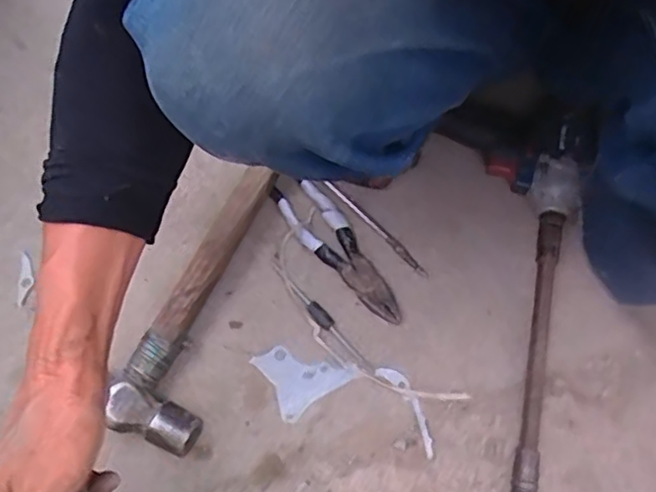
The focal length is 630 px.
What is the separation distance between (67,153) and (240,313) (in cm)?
26.6

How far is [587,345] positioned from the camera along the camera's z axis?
1.881ft

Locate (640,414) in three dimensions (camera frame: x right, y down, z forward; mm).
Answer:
(276, 149, 556)

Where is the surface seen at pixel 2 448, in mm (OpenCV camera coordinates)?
(-178, 111, 348)

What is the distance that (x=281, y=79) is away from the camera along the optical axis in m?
0.281

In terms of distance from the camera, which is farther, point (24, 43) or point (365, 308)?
point (24, 43)

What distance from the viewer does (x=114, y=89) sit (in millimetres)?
389

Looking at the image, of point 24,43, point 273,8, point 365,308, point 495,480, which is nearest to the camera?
point 273,8

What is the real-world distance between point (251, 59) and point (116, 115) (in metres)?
0.144

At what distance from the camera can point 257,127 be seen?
0.297 metres

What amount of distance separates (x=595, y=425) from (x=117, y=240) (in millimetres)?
431

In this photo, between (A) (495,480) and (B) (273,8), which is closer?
(B) (273,8)

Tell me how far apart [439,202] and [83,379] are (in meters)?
0.387

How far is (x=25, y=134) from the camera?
0.680 metres

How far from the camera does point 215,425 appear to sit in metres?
0.569

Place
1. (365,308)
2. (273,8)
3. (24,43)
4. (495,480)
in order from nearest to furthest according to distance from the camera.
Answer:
1. (273,8)
2. (495,480)
3. (365,308)
4. (24,43)

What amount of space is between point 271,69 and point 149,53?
0.072 meters

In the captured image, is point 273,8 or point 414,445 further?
point 414,445

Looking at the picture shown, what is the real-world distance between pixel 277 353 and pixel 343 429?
91 millimetres

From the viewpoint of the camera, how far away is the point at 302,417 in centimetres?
57.0

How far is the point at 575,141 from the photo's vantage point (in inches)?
23.18

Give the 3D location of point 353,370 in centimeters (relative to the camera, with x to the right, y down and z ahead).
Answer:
(2.3, 11.3, 57.7)

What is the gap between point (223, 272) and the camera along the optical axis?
0.608 meters
